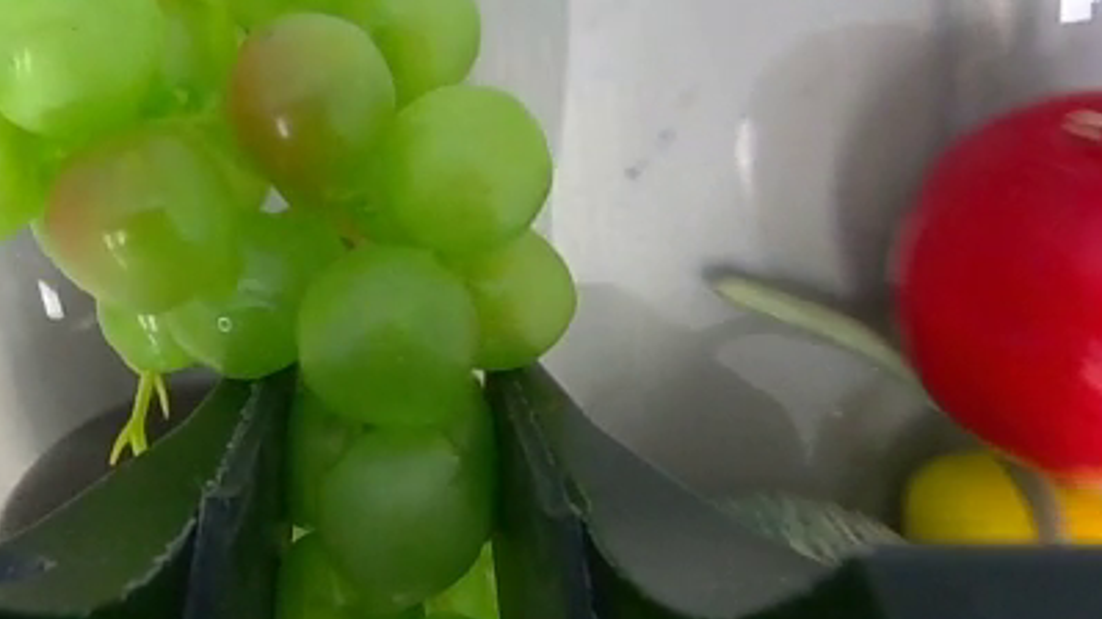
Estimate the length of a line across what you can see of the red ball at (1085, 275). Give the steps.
Physical size ≈ 7.4 cm
Opposite edges: (1085, 92), (1085, 482)
Apparent size = 482 − 92 = 390 px
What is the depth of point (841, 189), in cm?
24.3
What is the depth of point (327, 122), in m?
0.119
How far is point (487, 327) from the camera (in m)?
0.127
